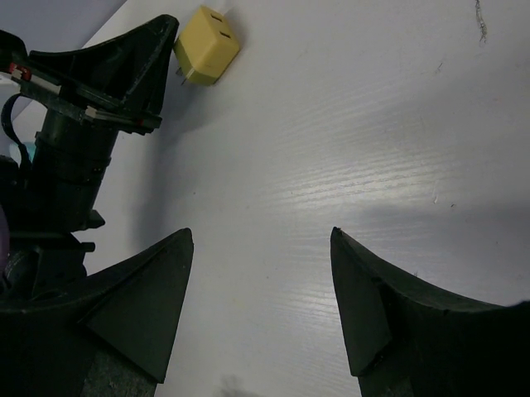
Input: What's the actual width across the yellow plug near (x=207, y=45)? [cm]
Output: Probably around 4.5 cm.
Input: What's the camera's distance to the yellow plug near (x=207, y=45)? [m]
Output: It's about 0.244 m away.
